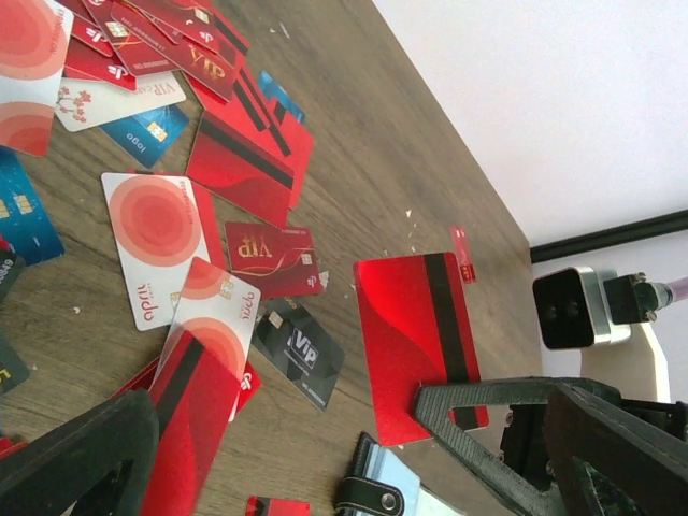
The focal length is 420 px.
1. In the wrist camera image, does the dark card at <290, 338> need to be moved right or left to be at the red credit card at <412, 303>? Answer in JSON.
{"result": "right"}
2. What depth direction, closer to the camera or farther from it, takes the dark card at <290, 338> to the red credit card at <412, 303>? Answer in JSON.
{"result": "closer"}
